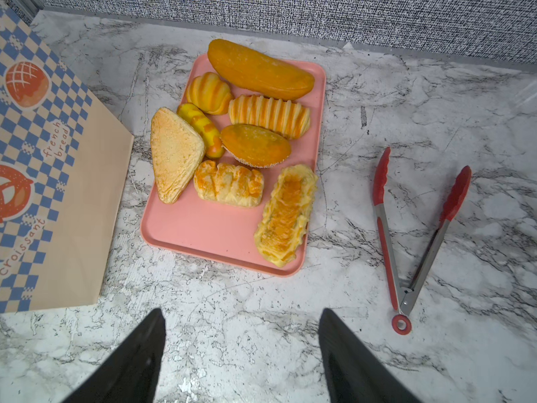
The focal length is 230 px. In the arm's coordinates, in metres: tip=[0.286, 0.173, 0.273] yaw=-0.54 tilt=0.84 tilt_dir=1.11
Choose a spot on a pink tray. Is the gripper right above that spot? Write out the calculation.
Pink tray: at (208, 236)
Where the gripper would land: (254, 296)
Offset right in the image ≈ -0.071 m
Offset up in the image ≈ 0.084 m
Image right, in the arm's axes = (cos(yaw), sin(yaw)) = (cos(-0.54), sin(-0.54)) = (0.858, -0.514)
Image up, in the arm's axes = (-sin(yaw), cos(yaw)) = (0.514, 0.858)
Move = offset right × image right + offset up × image up = -0.071 × (0.858, -0.514) + 0.084 × (0.514, 0.858) = (-0.018, 0.109) m
Goal = tip + move = (0.286, 0.173) + (-0.018, 0.109) = (0.268, 0.282) m
Distance to move = √((-0.018)² + 0.109²) = 0.110 m
Lined up (within 0.02 m)? 0.110 ≥ 0.02, so no
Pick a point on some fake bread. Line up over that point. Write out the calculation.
Fake bread: at (255, 144)
Where the gripper would land: (254, 296)
Offset right in the image ≈ 0.009 m
Offset up in the image ≈ 0.206 m
Image right, in the arm's axes = (cos(yaw), sin(yaw)) = (cos(-0.54), sin(-0.54)) = (0.858, -0.514)
Image up, in the arm's axes = (-sin(yaw), cos(yaw)) = (0.514, 0.858)
Move = offset right × image right + offset up × image up = 0.009 × (0.858, -0.514) + 0.206 × (0.514, 0.858) = (0.114, 0.172) m
Goal = tip + move = (0.286, 0.173) + (0.114, 0.172) = (0.400, 0.345) m
Distance to move = √(0.114² + 0.172²) = 0.206 m
Already lined up (within 0.02 m)? 0.206 ≥ 0.02, so no
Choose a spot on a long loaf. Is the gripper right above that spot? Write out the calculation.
Long loaf: at (259, 70)
Where the gripper would land: (254, 296)
Offset right in the image ≈ 0.021 m
Offset up in the image ≈ 0.347 m
Image right, in the arm's axes = (cos(yaw), sin(yaw)) = (cos(-0.54), sin(-0.54)) = (0.858, -0.514)
Image up, in the arm's axes = (-sin(yaw), cos(yaw)) = (0.514, 0.858)
Move = offset right × image right + offset up × image up = 0.021 × (0.858, -0.514) + 0.347 × (0.514, 0.858) = (0.196, 0.287) m
Goal = tip + move = (0.286, 0.173) + (0.196, 0.287) = (0.482, 0.460) m
Distance to move = √(0.196² + 0.287²) = 0.348 m
Lined up (within 0.02 m)? 0.348 ≥ 0.02, so no
